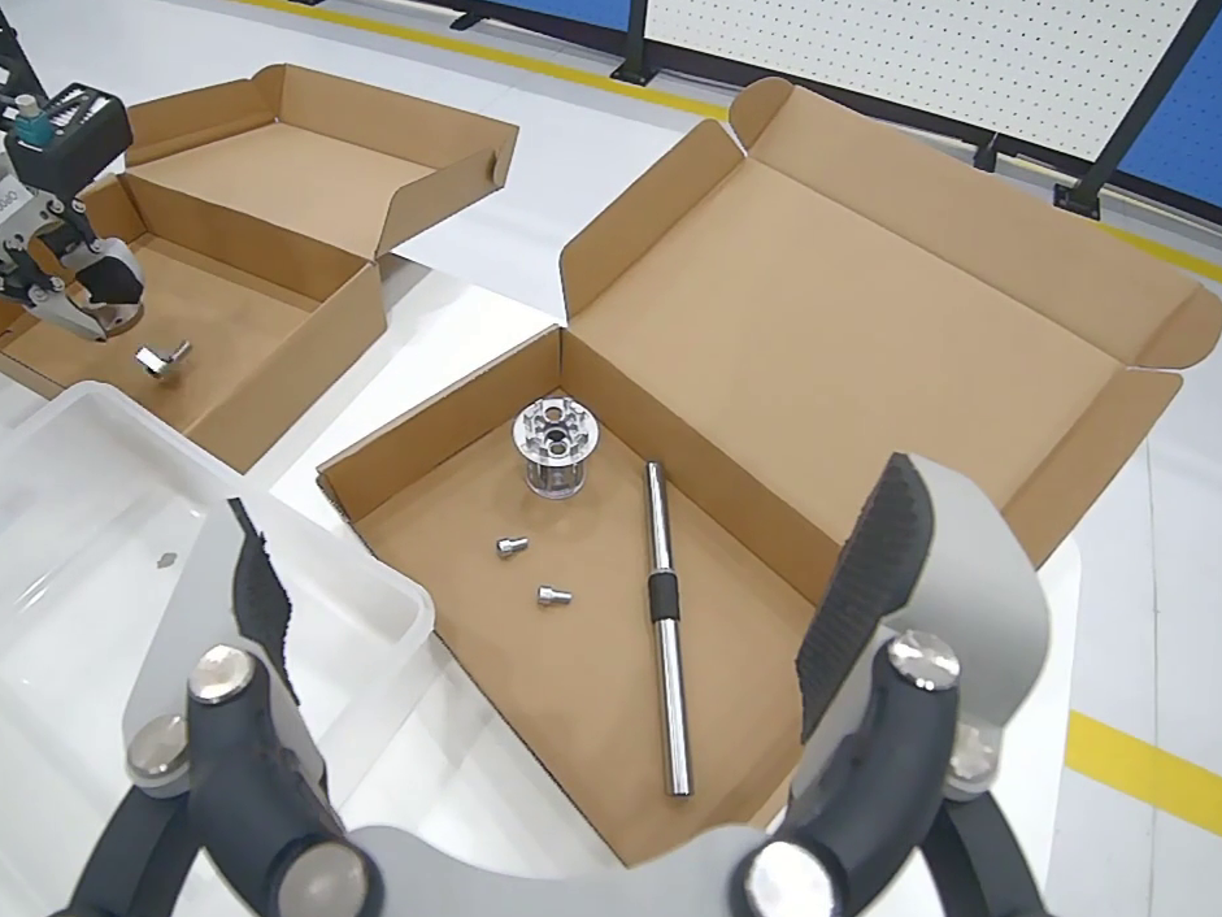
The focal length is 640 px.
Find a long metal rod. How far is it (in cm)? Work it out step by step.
Location: (665, 591)
Endpoints: (653, 462), (678, 796)
Size in the image = √((678 - 653)² + (796 - 462)²) = 335 px
Real size ≈ 20.3 cm
Distance from the camera = focal length × real size / size in the image = 640 × 20.3 / 335 = 38.8 cm
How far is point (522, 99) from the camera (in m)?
1.618
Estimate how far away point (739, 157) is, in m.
0.472
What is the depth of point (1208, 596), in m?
0.983
